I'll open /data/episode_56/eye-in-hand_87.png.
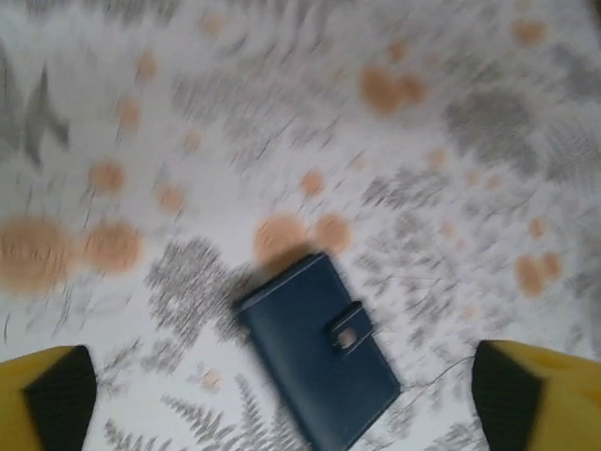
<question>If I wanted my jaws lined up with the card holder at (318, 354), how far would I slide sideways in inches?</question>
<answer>1.0 inches to the right</answer>
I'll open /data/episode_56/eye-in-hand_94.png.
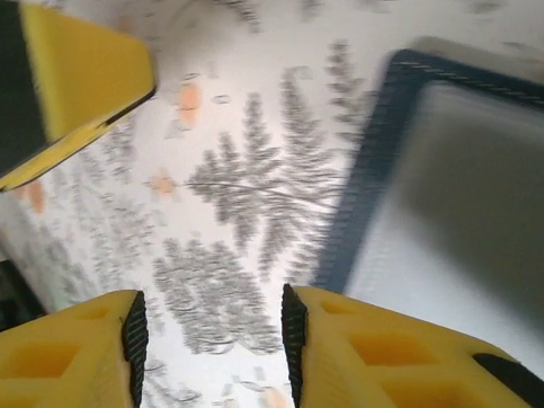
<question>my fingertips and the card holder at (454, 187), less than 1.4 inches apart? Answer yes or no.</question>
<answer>no</answer>
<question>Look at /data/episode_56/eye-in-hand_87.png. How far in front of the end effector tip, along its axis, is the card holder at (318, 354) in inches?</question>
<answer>roughly 5.1 inches</answer>
